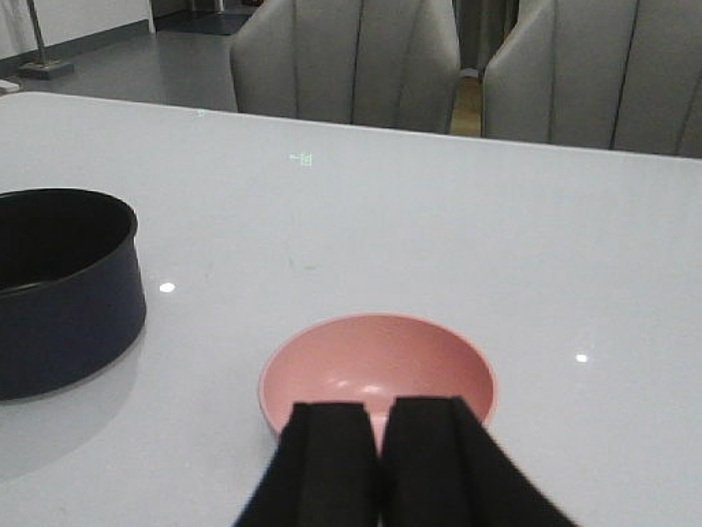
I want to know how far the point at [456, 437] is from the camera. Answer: Approximately 4 inches.
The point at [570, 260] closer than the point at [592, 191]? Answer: Yes.
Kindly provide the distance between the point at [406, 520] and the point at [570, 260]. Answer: Approximately 22 inches.
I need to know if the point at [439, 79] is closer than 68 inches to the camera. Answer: Yes.
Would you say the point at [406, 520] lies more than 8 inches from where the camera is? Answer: No.
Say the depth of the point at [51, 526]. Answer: Approximately 14 inches.
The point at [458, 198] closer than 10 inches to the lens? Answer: No.
